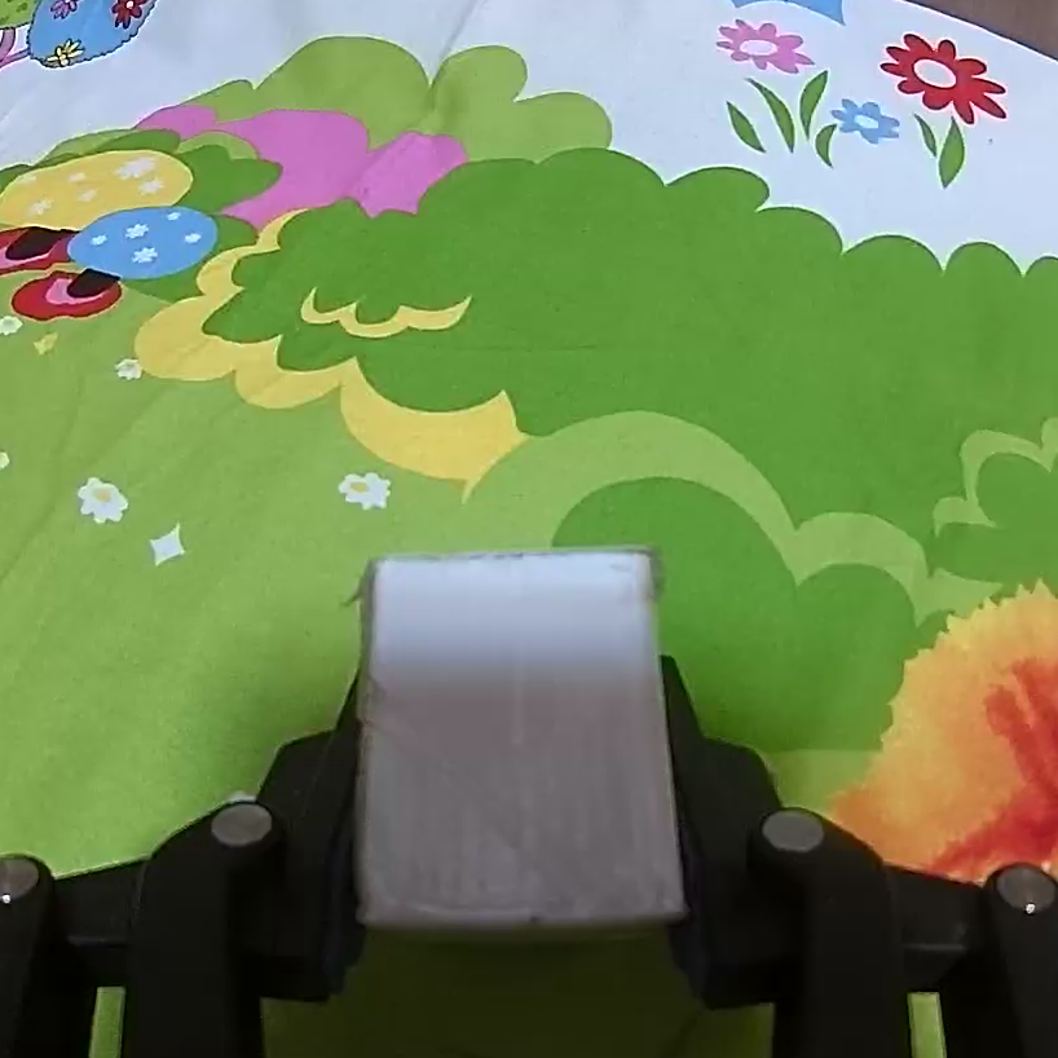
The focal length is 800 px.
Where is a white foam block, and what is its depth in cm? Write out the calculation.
Position in the image: (514, 735)
Endpoints: (362, 747), (665, 736)
Apparent size = √((665 − 362)² + (747 − 736)²) = 303 px
Actual size ≈ 3.2 cm
Distance = focal length × actual size / apparent size = 800 × 3.2 / 303 = 8.4 cm
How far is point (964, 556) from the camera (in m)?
0.142
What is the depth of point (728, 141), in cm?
21.8
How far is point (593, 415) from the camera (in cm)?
16.7
